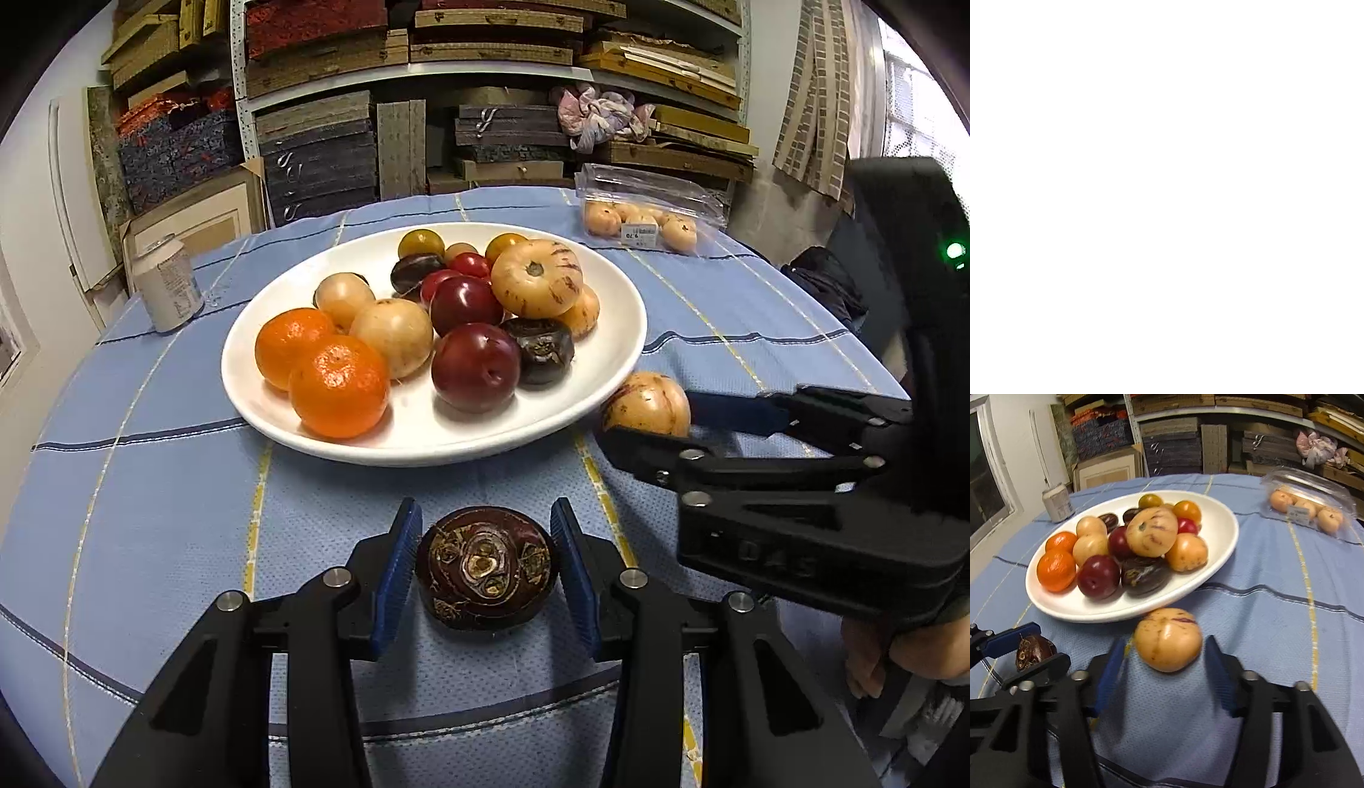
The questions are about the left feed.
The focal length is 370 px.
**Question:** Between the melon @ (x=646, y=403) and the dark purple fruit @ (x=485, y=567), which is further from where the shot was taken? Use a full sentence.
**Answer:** Ranking the dark purple fruit @ (x=485, y=567) and the melon @ (x=646, y=403) by depth, the farther comes out as the melon.

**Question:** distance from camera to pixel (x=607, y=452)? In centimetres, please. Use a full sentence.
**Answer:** The camera sees pixel (x=607, y=452) at a depth of 15.1 centimetres.

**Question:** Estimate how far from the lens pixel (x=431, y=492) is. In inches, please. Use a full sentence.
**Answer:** Pixel (x=431, y=492) sits 6.2 inches from the camera.

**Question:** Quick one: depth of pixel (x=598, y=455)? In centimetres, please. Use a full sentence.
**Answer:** The estimated depth of pixel (x=598, y=455) from the camera is 17.0 centimetres.

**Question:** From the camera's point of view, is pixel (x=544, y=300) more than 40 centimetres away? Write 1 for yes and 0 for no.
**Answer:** 0

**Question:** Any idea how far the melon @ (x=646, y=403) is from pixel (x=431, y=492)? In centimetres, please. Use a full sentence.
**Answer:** The real-world distance between the melon @ (x=646, y=403) and pixel (x=431, y=492) is approximately 10.0 centimetres.

